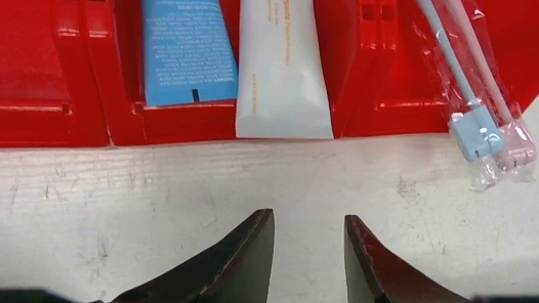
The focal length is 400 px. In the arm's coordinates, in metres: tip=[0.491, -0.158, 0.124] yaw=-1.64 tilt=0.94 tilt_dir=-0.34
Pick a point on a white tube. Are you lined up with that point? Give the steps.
White tube: at (283, 103)
Going straight down, the gripper lands at: (254, 204)
Gap right in the image ~ 0.003 m
Gap up in the image ~ 0.052 m
Image right, in the arm's axes = (cos(yaw), sin(yaw)) = (cos(-1.64), sin(-1.64)) = (-0.069, -0.998)
Image up, in the arm's axes = (-sin(yaw), cos(yaw)) = (0.998, -0.069)
Move = gap right * image right + gap up * image up = 0.003 * (-0.069, -0.998) + 0.052 * (0.998, -0.069) = (0.052, -0.007) m
Goal = tip + move = (0.491, -0.158) + (0.052, -0.007) = (0.543, -0.165) m
Length of the move = sqrt(0.052**2 + (-0.007)**2) = 0.052 m
Lined up (within 0.02 m)? 0.052 >= 0.02, so no
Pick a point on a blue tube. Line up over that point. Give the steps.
Blue tube: at (190, 60)
Going straight down, the gripper lands at: (254, 204)
Gap right in the image ~ -0.040 m
Gap up in the image ~ 0.071 m
Image right, in the arm's axes = (cos(yaw), sin(yaw)) = (cos(-1.64), sin(-1.64)) = (-0.069, -0.998)
Image up, in the arm's axes = (-sin(yaw), cos(yaw)) = (0.998, -0.069)
Move = gap right * image right + gap up * image up = -0.040 * (-0.069, -0.998) + 0.071 * (0.998, -0.069) = (0.074, 0.035) m
Goal = tip + move = (0.491, -0.158) + (0.074, 0.035) = (0.565, -0.123) m
Length of the move = sqrt(0.074**2 + 0.035**2) = 0.082 m
Lined up before moving (within 0.02 m)? 0.082 >= 0.02, so no
